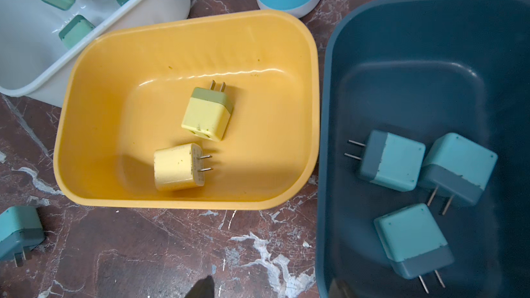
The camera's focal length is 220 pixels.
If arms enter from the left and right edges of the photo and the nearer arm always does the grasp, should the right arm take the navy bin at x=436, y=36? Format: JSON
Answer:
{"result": "yes"}
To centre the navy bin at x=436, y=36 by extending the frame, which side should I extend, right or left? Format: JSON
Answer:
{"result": "right"}
